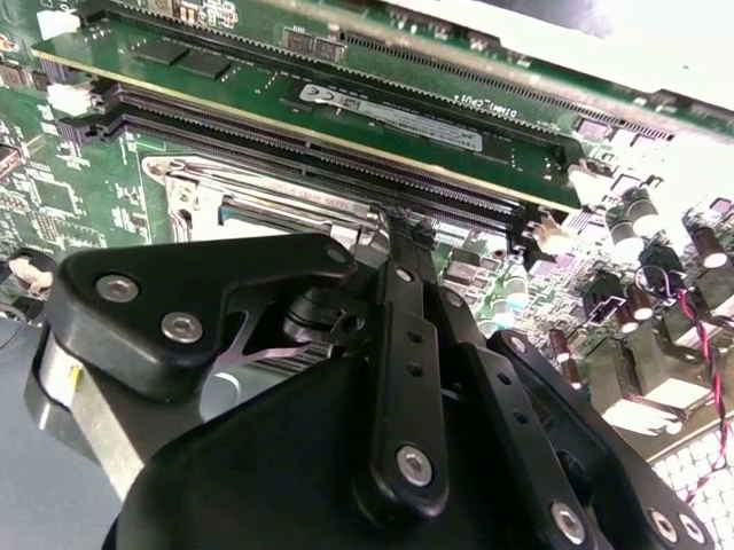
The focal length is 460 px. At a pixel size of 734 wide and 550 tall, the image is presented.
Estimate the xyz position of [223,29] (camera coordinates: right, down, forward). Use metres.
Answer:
(-0.039, -0.067, 0.124)

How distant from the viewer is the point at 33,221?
0.193 meters

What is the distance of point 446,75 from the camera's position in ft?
0.400

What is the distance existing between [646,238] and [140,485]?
0.487ft

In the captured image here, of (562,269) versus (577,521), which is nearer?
(577,521)

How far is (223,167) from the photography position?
0.505 feet

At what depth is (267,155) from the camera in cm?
14.5

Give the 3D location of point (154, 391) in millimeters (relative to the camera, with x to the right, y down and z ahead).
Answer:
(-32, 18, 69)

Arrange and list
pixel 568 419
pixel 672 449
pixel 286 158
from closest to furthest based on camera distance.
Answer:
pixel 568 419, pixel 286 158, pixel 672 449

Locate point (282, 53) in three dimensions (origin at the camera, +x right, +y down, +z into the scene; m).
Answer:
(-0.023, -0.061, 0.125)

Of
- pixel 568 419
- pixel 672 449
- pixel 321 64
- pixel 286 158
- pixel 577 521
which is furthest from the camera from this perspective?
pixel 672 449

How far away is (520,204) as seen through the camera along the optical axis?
5.55 inches

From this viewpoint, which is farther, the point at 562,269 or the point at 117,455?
the point at 562,269

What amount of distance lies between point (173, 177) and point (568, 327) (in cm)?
16.0

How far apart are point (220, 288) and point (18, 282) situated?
0.678ft

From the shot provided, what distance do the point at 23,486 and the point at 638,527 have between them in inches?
9.19

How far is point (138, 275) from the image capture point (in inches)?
3.01

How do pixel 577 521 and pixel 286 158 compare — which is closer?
pixel 577 521

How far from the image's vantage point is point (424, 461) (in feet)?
0.208

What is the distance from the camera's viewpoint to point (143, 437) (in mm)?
64

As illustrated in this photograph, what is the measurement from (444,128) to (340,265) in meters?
0.045

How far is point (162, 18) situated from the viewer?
12.4 cm

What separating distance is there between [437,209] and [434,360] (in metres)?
0.075
